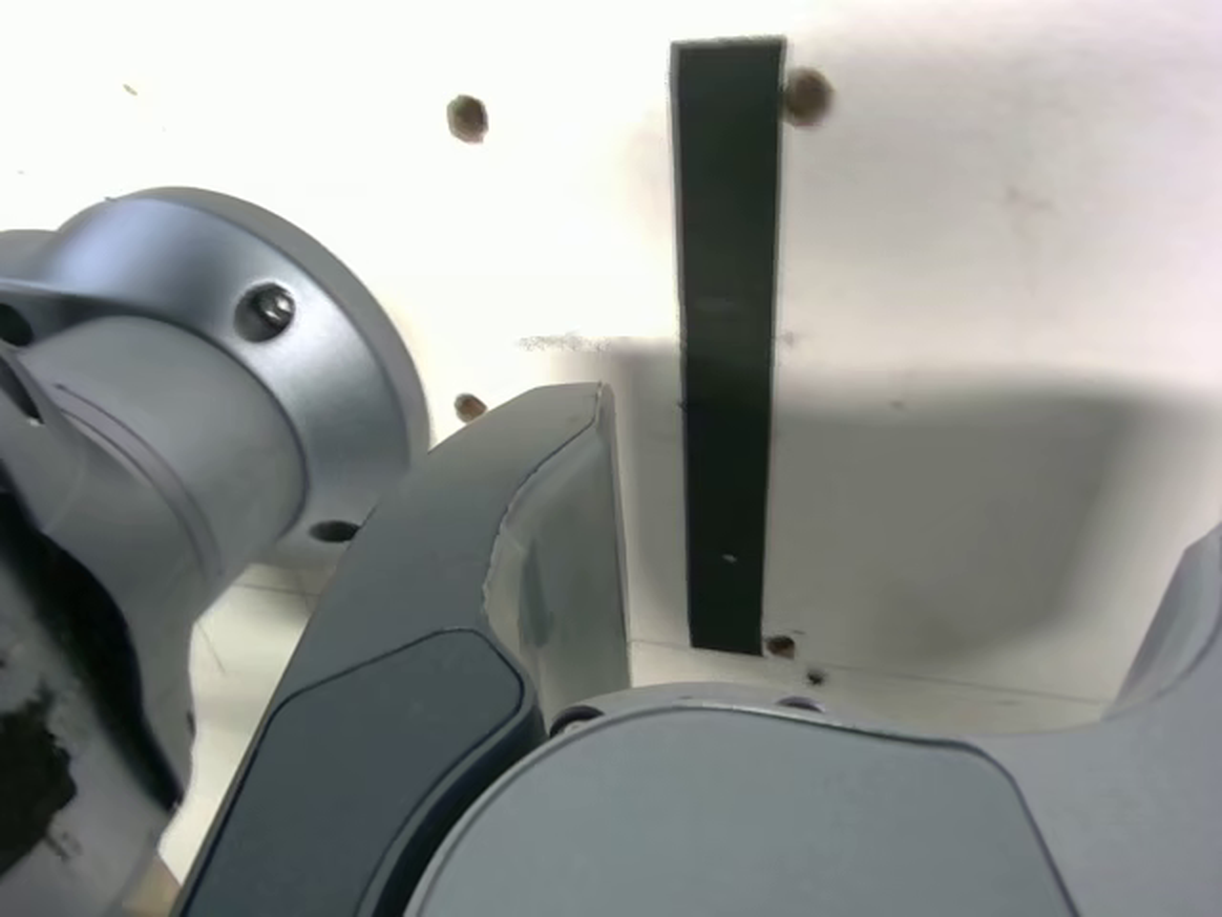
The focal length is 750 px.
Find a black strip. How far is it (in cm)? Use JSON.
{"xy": [722, 81], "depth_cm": 13.3}
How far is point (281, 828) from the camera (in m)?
0.06
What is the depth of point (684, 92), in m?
0.14
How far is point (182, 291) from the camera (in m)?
0.16
